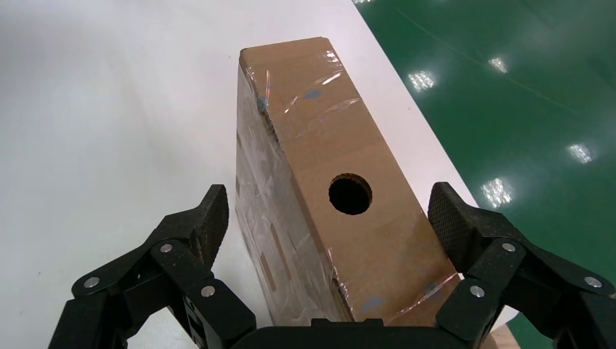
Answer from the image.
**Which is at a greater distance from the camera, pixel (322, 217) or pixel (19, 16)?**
pixel (19, 16)

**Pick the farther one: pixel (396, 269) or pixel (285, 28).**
pixel (285, 28)

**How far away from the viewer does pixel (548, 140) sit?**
41.7 cm

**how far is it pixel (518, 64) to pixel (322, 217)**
49.5 cm

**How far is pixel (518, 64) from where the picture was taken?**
46.7 cm

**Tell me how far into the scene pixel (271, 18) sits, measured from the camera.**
44.2 cm

